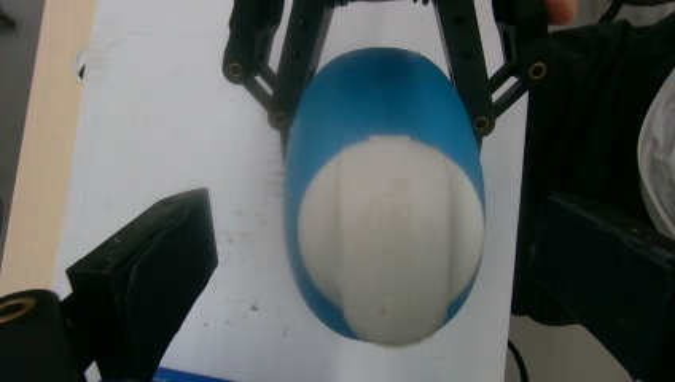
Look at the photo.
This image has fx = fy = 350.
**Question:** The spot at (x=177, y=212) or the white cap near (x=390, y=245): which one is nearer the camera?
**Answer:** the white cap near (x=390, y=245)

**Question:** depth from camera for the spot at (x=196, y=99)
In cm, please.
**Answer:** 39.3cm

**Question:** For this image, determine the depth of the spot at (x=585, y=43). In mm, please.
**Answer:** 430mm

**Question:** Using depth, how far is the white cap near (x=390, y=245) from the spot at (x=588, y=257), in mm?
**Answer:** 64mm

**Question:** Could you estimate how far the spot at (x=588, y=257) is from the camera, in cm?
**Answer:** 8.6cm

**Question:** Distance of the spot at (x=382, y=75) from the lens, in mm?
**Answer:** 91mm

